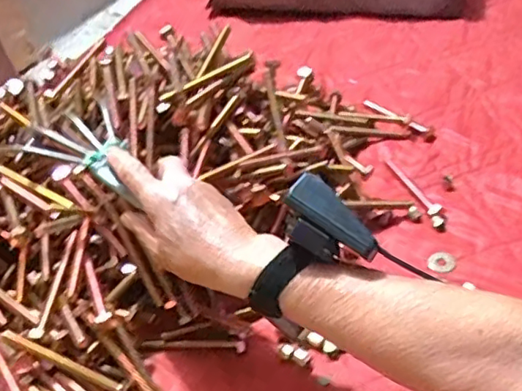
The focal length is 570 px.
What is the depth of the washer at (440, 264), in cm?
54.9
